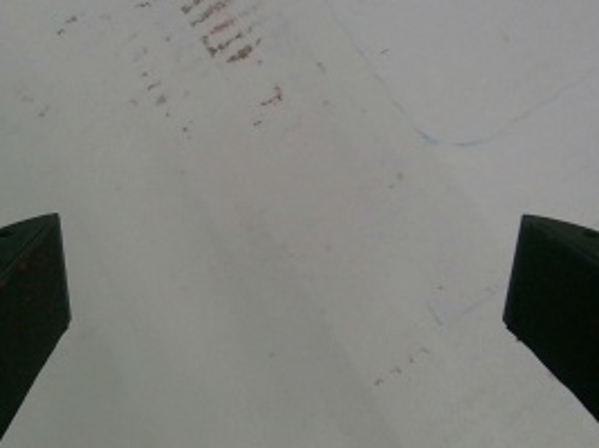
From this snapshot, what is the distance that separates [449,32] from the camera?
0.990 feet

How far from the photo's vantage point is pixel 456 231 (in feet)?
0.924

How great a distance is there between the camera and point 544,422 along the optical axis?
10.66 inches

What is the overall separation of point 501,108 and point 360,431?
0.198 metres

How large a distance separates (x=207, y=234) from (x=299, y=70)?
4.35 inches

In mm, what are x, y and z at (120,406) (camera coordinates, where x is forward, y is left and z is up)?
(244, 92, -94)

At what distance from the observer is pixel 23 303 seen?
0.243 ft

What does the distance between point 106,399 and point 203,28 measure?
0.216m

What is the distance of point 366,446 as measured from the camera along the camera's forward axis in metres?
0.257

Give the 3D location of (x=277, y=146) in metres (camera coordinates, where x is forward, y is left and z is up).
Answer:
(0.277, 0.013, 0.044)

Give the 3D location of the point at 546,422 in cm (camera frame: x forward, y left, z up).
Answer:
(27.1, -12.5, -10.2)

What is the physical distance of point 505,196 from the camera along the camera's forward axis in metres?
0.289

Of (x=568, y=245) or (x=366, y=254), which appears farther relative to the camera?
(x=366, y=254)

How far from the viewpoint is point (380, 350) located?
0.872 ft

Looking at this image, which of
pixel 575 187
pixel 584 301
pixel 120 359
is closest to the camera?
pixel 584 301

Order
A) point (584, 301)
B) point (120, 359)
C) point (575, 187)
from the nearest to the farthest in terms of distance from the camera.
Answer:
1. point (584, 301)
2. point (120, 359)
3. point (575, 187)

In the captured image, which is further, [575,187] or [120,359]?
[575,187]

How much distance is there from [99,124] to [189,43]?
0.235 ft

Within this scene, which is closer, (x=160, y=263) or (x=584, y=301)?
(x=584, y=301)

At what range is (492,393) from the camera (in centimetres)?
27.0

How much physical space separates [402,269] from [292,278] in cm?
6.0

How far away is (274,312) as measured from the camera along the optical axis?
262 mm

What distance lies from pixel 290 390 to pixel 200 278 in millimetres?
74
